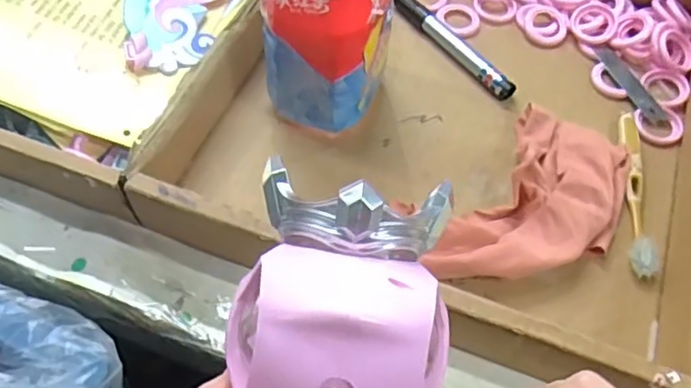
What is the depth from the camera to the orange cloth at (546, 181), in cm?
43.9
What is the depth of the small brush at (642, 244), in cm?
45.7
